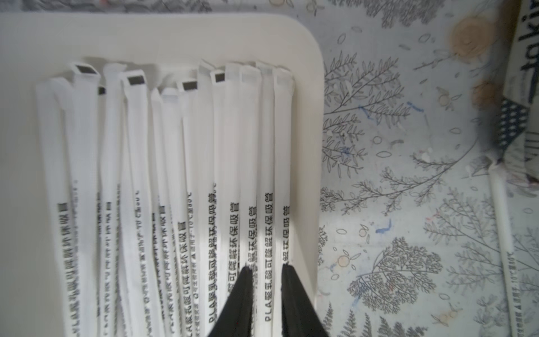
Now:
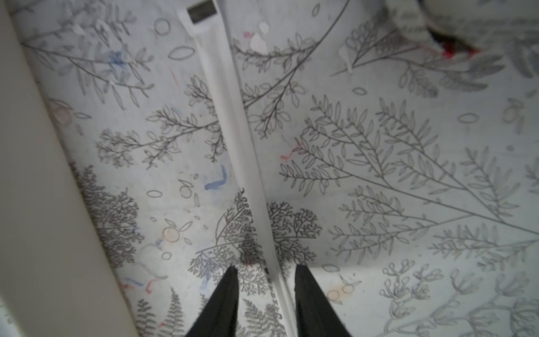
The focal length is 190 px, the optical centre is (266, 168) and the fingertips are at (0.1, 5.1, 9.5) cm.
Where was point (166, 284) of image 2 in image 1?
[327, 300]
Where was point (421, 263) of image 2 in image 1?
[501, 298]
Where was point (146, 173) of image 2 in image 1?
[341, 217]
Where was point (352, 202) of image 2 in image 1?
[463, 251]
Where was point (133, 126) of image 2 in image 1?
[343, 188]
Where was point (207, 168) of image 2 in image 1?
[380, 219]
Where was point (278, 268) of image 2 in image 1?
[410, 293]
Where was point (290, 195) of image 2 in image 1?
[427, 242]
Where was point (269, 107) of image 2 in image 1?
[425, 189]
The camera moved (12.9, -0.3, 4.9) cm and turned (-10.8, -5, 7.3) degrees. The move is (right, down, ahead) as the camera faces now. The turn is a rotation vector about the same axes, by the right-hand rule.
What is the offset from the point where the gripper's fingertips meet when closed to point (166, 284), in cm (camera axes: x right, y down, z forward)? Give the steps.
Match in image 1: (327, 300)
Lens distortion: small
Corrected for the turn = (327, 300) rotated by (10.8, 5, -7.3) degrees = (352, 247)
Disparity in x = 352 − 166 = 186 px
Pixels from centre = 352 − 266 = 86 px
Depth = (focal length × move right − pixels from centre × move ahead) ÷ disparity = (190 × 12.9 − 86 × 4.9) ÷ 186 = (2451 − 421.4) ÷ 186 = 2029.6 ÷ 186 = 10.9 cm
Right of the camera ≈ -5.8 cm
Down from the camera ≈ 6.3 cm
Offset = (right, down, depth) − fingertips = (-5.8, 6.3, 10.9) − (0.1, 5.1, 9.5) = (-5.9, 1.2, 1.4) cm
Between the fingers? no
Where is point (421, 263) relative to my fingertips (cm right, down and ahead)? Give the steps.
Match in image 1: (501, 298)
Lens distortion: small
Corrected for the turn = (501, 298) rotated by (10.8, 5, -7.3) degrees = (535, 232)
Disparity in x = 535 − 421 = 114 px
Pixels from centre = 535 − 266 = 269 px
Depth = (focal length × move right − pixels from centre × move ahead) ÷ disparity = (190 × 12.9 − 269 × 4.9) ÷ 114 = (2451 − 1318.1) ÷ 114 = 1132.9 ÷ 114 = 9.9 cm
Right of the camera ≈ 8.1 cm
Down from the camera ≈ 4.6 cm
Offset = (right, down, depth) − fingertips = (8.1, 4.6, 9.9) − (0.1, 5.1, 9.5) = (8.0, -0.5, 0.4) cm
Between the fingers? no
